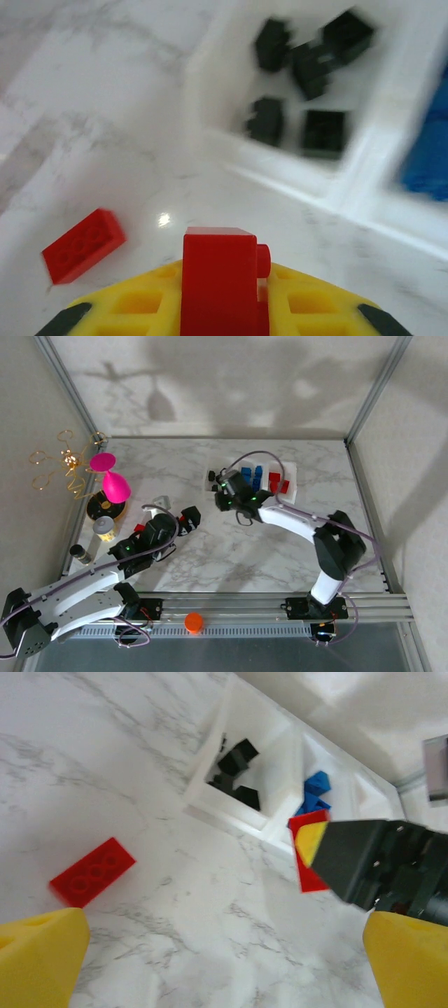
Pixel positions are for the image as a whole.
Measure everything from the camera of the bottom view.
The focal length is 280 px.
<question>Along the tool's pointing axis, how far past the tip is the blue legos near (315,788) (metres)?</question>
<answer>0.366 metres ahead.</answer>
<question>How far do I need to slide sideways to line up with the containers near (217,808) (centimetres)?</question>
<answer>About 1.1 centimetres left, I think.</answer>
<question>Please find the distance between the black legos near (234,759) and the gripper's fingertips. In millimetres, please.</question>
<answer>300 millimetres, roughly.</answer>
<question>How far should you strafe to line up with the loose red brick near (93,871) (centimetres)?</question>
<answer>11.2 centimetres left, more or less.</answer>
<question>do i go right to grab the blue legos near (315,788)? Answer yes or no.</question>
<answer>Yes</answer>
